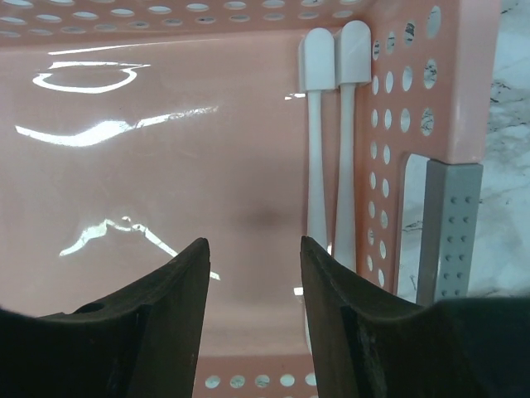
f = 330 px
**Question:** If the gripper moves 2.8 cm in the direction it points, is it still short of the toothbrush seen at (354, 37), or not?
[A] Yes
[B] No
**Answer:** [A] Yes

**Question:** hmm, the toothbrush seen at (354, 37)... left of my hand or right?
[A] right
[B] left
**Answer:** [A] right

